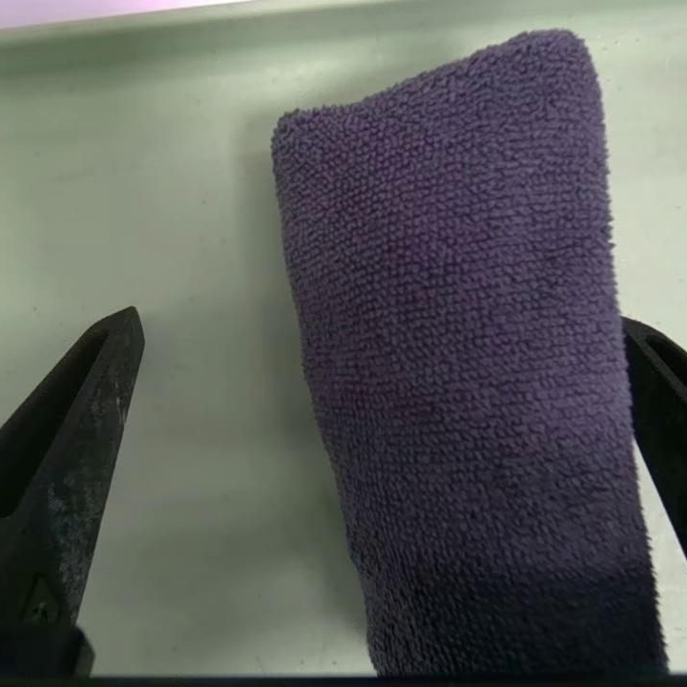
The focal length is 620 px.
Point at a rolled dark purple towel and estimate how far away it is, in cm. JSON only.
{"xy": [455, 364], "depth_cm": 9.1}
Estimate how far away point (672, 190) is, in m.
0.139
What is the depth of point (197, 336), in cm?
13.6
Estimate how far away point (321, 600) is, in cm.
13.8
